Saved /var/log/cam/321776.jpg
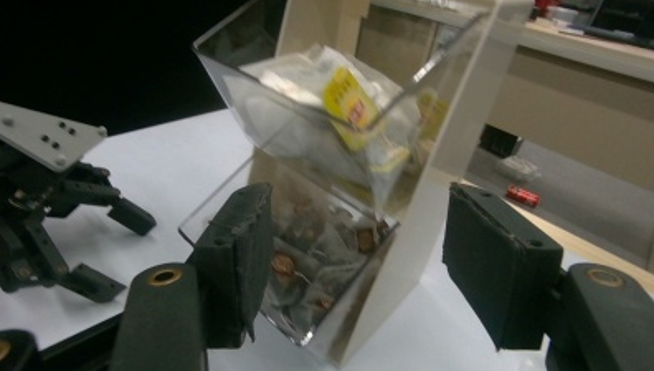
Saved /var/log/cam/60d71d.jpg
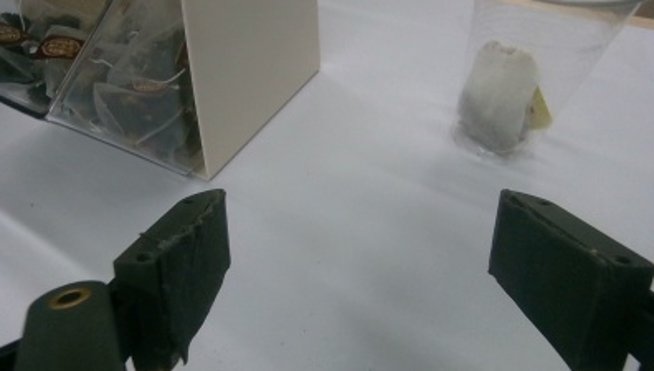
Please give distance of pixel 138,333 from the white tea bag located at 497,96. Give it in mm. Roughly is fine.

179 millimetres

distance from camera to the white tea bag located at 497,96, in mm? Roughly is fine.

177 millimetres

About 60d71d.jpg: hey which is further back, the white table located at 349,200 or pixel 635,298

The white table located at 349,200

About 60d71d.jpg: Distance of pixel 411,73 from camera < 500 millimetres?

Yes

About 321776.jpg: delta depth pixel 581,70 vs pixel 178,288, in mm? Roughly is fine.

1225 millimetres

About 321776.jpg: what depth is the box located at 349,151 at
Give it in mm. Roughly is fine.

169 millimetres

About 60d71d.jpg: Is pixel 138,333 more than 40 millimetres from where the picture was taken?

Yes

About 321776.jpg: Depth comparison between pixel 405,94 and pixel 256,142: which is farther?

Pixel 256,142

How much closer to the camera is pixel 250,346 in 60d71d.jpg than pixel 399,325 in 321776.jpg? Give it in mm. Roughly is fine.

162 millimetres

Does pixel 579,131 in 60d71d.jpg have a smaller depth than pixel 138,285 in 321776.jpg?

No

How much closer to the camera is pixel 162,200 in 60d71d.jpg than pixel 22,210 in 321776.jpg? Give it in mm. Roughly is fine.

56 millimetres

